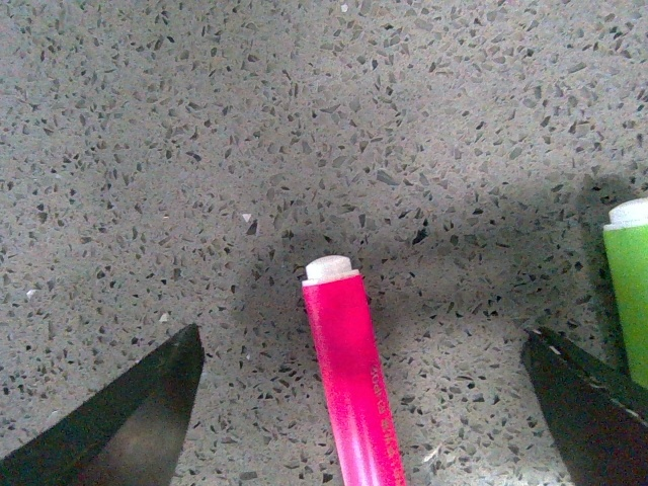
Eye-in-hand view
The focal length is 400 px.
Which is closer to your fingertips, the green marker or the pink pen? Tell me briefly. Closer one's the pink pen.
